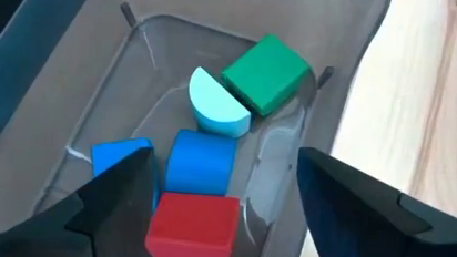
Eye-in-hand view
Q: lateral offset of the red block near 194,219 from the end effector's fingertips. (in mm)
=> Left: 10 mm.
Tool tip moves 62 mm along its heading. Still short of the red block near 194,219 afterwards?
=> No.
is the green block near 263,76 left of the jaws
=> No.
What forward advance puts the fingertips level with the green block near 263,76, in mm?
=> 83 mm.
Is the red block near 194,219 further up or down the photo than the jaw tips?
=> Down.
